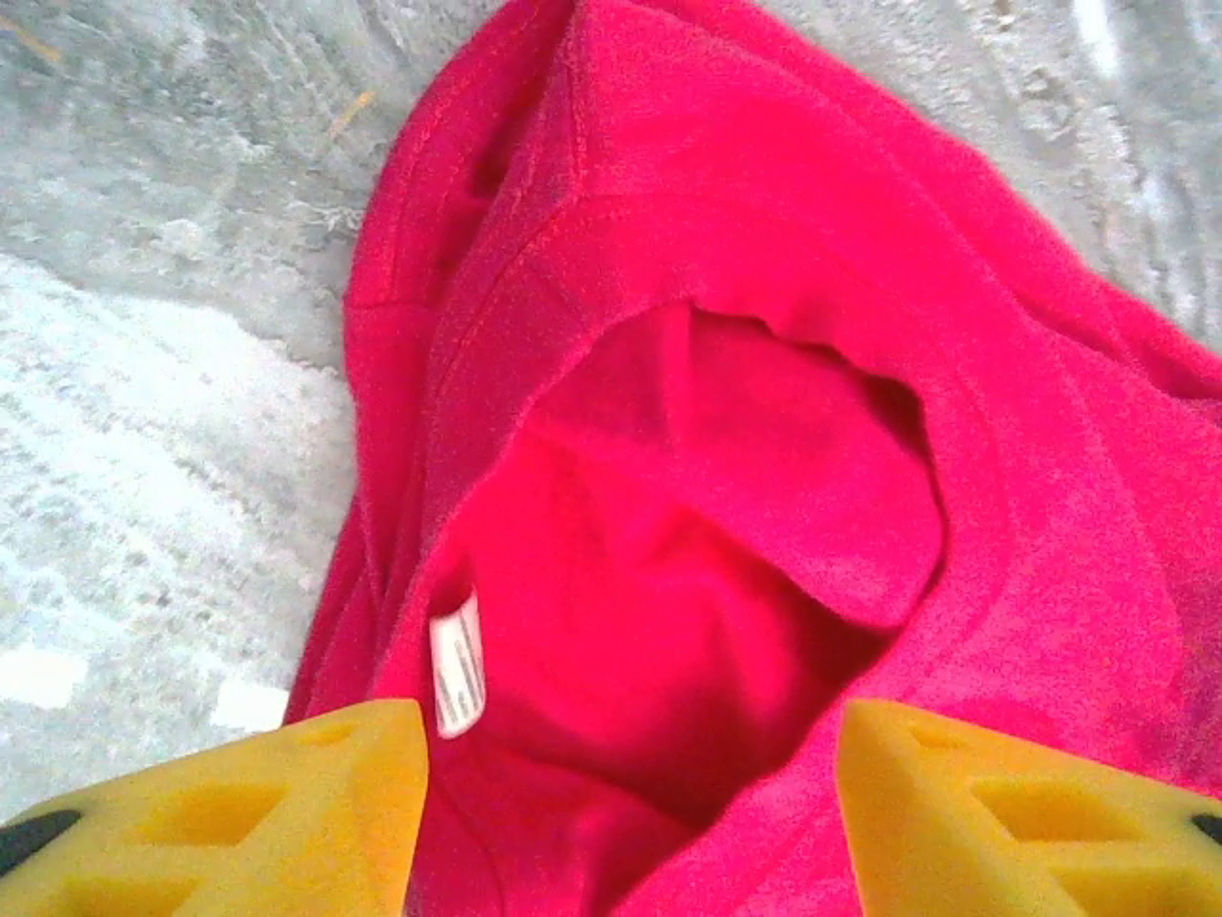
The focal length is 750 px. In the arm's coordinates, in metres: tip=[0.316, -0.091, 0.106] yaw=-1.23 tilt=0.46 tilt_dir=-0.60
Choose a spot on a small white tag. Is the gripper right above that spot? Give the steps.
Small white tag: at (455, 673)
Where the gripper would land: (500, 565)
Offset right in the picture: about -0.012 m
Offset up in the picture: about -0.018 m
Picture right, in the arm's axes = (cos(yaw), sin(yaw)) = (cos(-1.23), sin(-1.23)) = (0.334, -0.942)
Picture up, in the arm's axes = (-sin(yaw), cos(yaw)) = (0.942, 0.334)
Move = offset right * picture right + offset up * picture up = -0.012 * (0.334, -0.942) + (-0.018) * (0.942, 0.334) = (-0.021, 0.005) m
Goal = tip + move = (0.316, -0.091) + (-0.021, 0.005) = (0.295, -0.086) m
Length of the move = sqrt((-0.021)^2 + 0.005^2) = 0.022 m
Lined up (within 0.02 m)? 0.022 >= 0.02, so no
